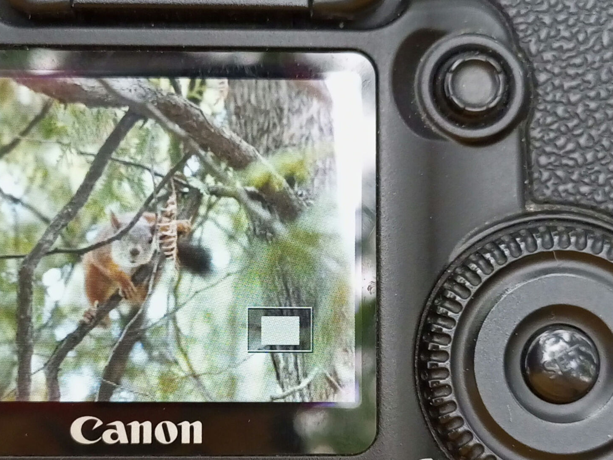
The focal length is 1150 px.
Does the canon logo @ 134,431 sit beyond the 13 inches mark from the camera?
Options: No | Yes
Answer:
No
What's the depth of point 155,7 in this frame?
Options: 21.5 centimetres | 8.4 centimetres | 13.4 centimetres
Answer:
13.4 centimetres
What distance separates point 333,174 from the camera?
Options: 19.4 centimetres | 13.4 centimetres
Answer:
13.4 centimetres
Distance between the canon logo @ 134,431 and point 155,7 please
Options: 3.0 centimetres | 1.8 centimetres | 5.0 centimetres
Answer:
5.0 centimetres
